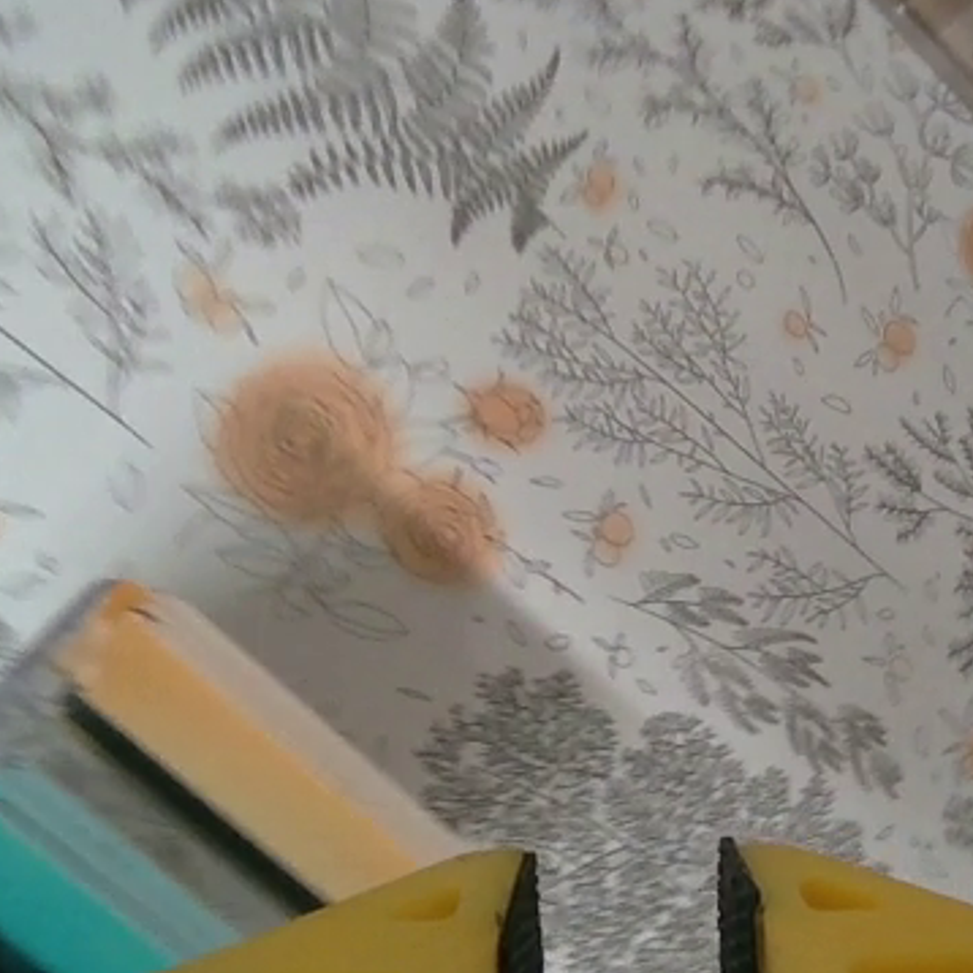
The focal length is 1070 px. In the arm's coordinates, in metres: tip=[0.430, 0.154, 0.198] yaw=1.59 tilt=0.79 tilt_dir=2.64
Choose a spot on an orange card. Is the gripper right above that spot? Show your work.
Orange card: pixel (221, 724)
Spot straight below the gripper: (359, 819)
Error right in the picture ≈ -0.023 m
Error up in the picture ≈ 0.016 m
Picture right, in the arm's axes = (cos(yaw), sin(yaw)) = (cos(1.59), sin(1.59)) = (-0.019, 1.000)
Picture up, in the arm's axes = (-sin(yaw), cos(yaw)) = (-1.000, -0.019)
Move = error right · picture right + error up · picture up = -0.023 · (-0.019, 1.000) + 0.016 · (-1.000, -0.019) = (-0.016, -0.023) m
Goal = tip + move = (0.430, 0.154) + (-0.016, -0.023) = (0.414, 0.131) m
Distance to move = √((-0.016)² + (-0.023)²) = 0.028 m
Lined up (within 0.02 m)? 0.028 ≥ 0.02, so no
